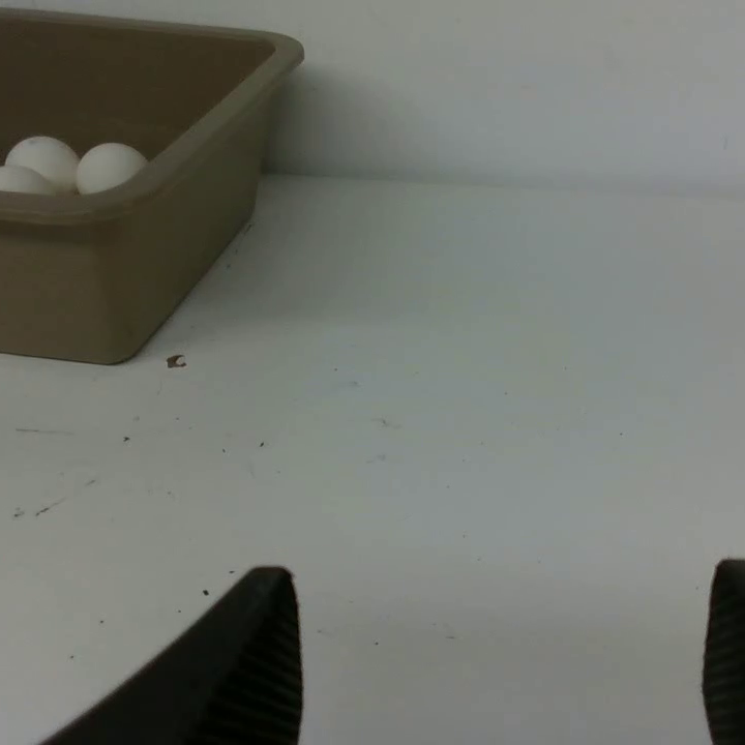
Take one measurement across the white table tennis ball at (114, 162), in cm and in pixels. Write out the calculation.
Physical size ≈ 3.5 cm
Edge pixels: (77, 175), (140, 154)
Size in the image = √((140 − 77)² + (175 − 154)²) = 66 px
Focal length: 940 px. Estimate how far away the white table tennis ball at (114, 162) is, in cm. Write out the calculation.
Distance = focal length × physical size / size in the image = 940 × 3.5 / 66 = 49.8 cm
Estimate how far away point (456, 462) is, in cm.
37.2
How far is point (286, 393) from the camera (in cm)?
40.5
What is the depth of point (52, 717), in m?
0.274
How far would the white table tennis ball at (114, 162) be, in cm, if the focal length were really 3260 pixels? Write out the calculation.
Distance = focal length × physical size / size in the image = 3260 × 3.5 / 66 = 172.9 cm
